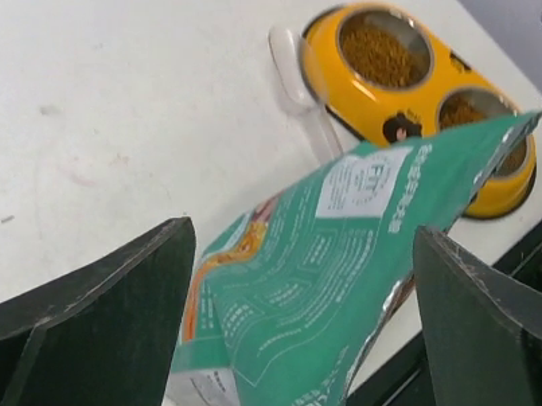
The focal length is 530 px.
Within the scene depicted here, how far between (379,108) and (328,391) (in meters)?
0.45

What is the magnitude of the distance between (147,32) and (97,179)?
0.20 meters

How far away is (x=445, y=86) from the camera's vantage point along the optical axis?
26.61 inches

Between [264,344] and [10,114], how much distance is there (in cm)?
43.4

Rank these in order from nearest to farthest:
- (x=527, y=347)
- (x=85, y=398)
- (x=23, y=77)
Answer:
(x=527, y=347), (x=85, y=398), (x=23, y=77)

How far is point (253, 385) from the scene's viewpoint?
298mm

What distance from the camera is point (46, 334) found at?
7.6 cm

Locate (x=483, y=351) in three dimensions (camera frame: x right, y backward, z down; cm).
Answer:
(3.4, -8.3, 2.4)

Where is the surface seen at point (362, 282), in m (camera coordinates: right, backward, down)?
(0.052, -0.297, 0.045)

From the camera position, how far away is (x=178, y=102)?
638 millimetres

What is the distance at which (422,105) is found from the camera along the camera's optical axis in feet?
2.15

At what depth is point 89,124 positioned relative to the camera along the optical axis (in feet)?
1.99

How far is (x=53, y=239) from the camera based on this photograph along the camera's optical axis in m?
0.55

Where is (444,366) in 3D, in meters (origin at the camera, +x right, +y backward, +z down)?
(0.036, -0.109, 0.034)

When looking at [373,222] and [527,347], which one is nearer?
[527,347]

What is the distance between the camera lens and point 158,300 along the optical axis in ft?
0.41

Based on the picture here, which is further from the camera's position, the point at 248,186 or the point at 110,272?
the point at 248,186

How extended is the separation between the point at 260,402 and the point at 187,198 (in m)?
0.34

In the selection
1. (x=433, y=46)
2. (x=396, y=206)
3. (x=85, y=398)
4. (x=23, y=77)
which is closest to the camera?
(x=85, y=398)

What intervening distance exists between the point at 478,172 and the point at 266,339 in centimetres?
15.1

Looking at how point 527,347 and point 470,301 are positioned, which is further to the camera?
point 470,301

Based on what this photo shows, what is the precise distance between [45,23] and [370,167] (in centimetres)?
48.2

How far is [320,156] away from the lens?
652 millimetres
